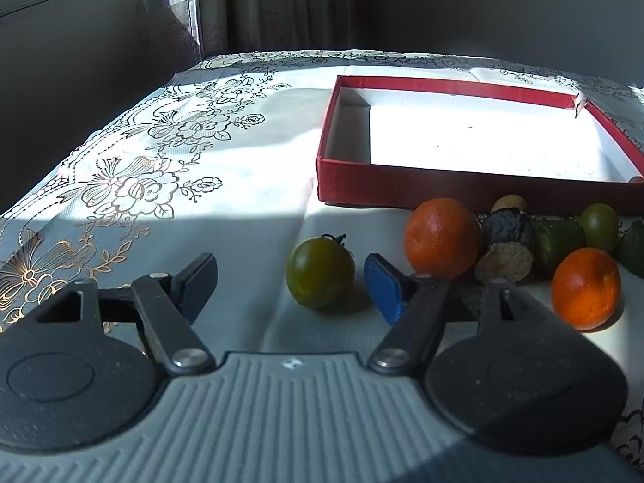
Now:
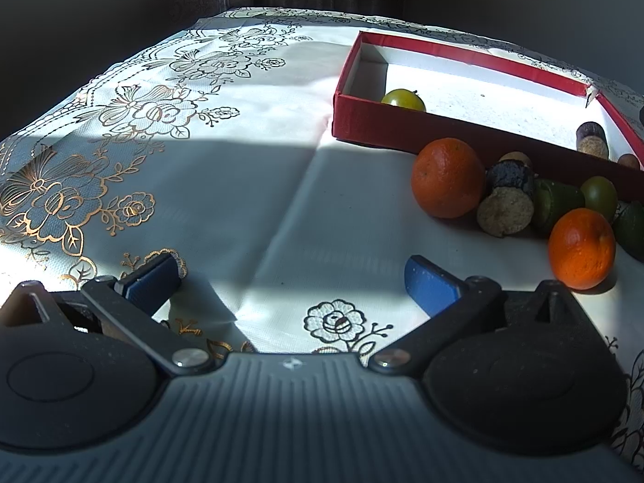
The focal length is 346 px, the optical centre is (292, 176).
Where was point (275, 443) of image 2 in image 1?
on the gripper
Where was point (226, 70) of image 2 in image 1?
[205, 133]
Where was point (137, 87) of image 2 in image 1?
[118, 160]
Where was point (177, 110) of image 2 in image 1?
[159, 185]
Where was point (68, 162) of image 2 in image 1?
[56, 250]
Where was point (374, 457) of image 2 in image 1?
on the gripper
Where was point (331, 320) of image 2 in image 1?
hidden
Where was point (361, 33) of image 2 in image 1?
[340, 77]
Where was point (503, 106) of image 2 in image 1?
[492, 135]
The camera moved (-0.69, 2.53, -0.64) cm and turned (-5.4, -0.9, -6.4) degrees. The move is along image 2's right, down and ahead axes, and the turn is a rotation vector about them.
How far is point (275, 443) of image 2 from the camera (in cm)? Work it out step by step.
Same point in image 1: it moves with the camera, so can't triangulate
Depth ~ 4.0 cm
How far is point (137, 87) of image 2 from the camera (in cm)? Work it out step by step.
Same point in image 1: (118, 160)
Lens distortion: too large to triangulate
Depth ~ 31.1 cm
